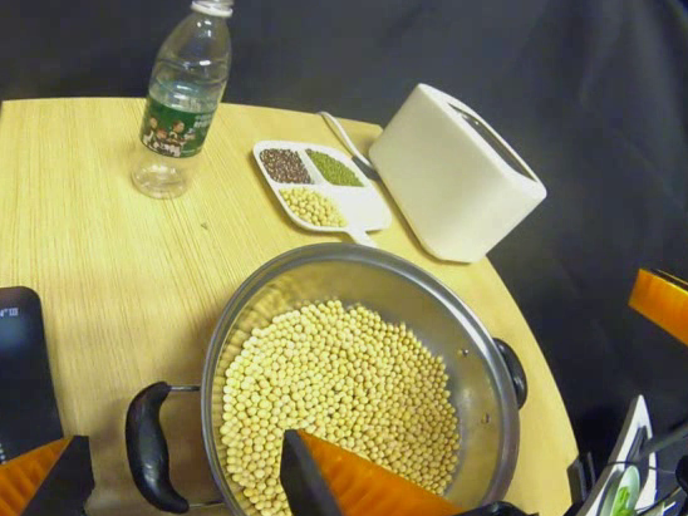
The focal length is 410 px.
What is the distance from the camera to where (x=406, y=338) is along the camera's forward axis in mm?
356

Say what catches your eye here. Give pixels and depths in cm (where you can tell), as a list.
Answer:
- white toaster (453, 176): 50.1 cm
- water bottle (182, 99)
- table (119, 192): 35.1 cm
- pot (363, 402): 29.7 cm

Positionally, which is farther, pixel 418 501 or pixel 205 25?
pixel 205 25

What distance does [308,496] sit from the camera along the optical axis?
0.10 m

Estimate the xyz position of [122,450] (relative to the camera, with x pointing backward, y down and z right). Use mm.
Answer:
(-196, 140, -127)

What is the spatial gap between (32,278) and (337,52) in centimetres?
49.6

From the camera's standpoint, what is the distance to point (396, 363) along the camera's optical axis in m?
0.34

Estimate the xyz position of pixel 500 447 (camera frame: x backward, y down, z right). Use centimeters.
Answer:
(-28.9, 16.7, 15.0)

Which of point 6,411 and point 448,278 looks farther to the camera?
point 448,278

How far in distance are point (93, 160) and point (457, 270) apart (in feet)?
1.64

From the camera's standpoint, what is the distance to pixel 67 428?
18.3 centimetres

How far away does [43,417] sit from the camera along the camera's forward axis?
153mm

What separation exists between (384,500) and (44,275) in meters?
0.30

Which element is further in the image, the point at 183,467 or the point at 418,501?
the point at 183,467

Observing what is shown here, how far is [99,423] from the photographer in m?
0.20

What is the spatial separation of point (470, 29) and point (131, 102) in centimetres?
53.3

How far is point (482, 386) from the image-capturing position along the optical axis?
33.4cm

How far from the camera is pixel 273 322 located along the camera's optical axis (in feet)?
0.97
